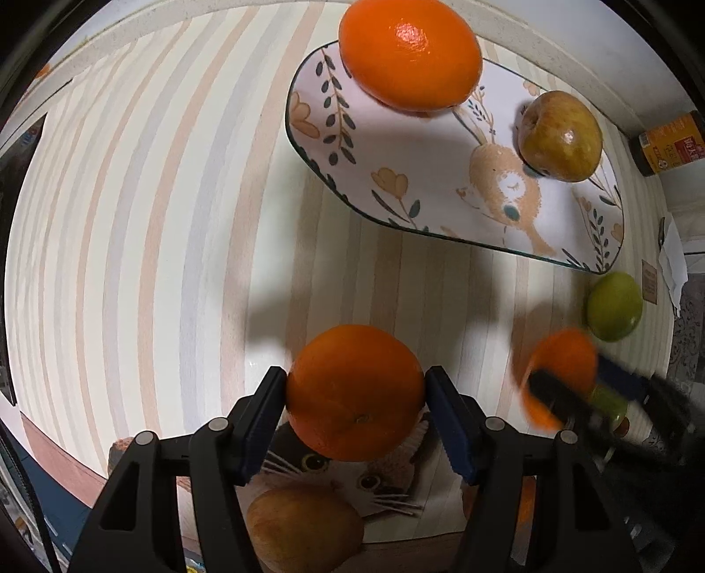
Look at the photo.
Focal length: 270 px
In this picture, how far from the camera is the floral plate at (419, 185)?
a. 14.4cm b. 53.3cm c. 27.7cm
a. 14.4cm
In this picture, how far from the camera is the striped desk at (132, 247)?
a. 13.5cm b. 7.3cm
a. 13.5cm
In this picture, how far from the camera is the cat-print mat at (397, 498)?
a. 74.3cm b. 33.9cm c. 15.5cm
c. 15.5cm
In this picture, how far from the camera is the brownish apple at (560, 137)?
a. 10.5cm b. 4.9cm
a. 10.5cm
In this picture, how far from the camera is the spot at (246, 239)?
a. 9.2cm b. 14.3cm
b. 14.3cm
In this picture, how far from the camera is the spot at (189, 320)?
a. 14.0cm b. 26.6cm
a. 14.0cm
